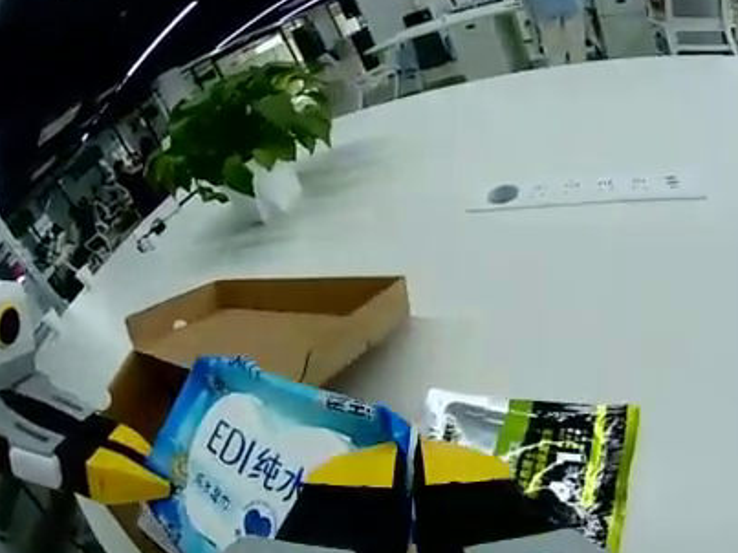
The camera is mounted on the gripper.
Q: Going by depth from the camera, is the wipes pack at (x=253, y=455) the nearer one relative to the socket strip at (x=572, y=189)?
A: Yes
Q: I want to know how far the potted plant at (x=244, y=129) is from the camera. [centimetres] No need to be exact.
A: Approx. 59 centimetres
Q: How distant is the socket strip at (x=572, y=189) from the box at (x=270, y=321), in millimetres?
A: Approx. 378 millimetres
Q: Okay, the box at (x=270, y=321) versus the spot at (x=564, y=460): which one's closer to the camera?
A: The spot at (x=564, y=460)
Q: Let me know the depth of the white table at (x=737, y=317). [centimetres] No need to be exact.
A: Approx. 19 centimetres
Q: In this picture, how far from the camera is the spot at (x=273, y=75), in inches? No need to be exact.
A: Approx. 24 inches
